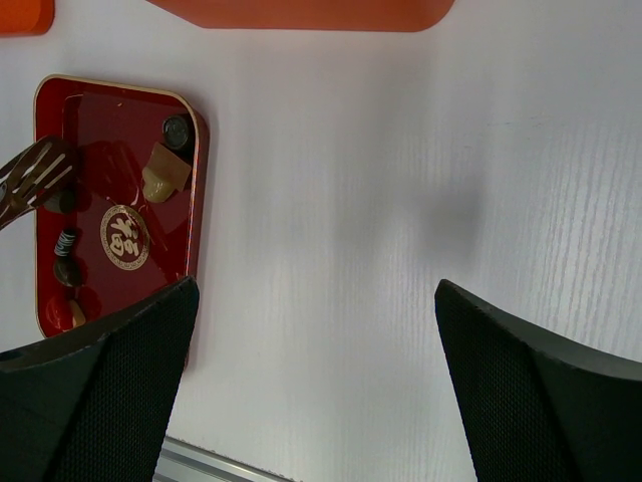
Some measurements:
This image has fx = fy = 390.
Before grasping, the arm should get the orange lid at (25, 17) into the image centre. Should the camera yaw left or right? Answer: left
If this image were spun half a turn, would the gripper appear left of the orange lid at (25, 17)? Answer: yes
